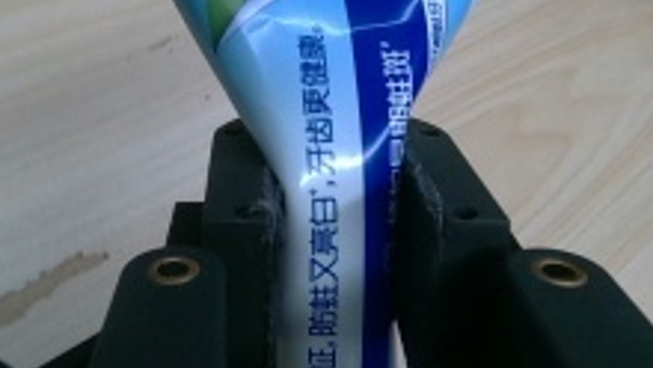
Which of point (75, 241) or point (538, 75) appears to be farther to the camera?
point (538, 75)

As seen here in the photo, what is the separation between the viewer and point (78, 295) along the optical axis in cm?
18.2

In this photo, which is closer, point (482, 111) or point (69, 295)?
point (69, 295)

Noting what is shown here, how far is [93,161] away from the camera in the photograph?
198 millimetres

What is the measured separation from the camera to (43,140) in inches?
7.70

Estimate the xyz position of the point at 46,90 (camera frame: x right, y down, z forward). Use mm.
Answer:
(-92, -30, 202)

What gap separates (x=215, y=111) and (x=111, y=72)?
0.124 feet

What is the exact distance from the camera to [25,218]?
0.608 feet

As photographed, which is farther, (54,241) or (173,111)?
(173,111)

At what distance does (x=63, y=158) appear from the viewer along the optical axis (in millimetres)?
196

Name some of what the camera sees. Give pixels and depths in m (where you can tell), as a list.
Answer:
- small stain (25, 295): 0.178 m
- tube (339, 111)

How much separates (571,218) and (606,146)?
41 millimetres

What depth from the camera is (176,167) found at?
20.7 cm

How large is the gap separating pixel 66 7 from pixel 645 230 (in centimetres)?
23.2

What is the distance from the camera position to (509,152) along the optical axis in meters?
0.253

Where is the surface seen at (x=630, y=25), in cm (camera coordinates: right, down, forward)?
(14.1, -7.5, 30.7)

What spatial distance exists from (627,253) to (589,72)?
0.265 ft

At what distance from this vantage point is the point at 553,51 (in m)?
0.284
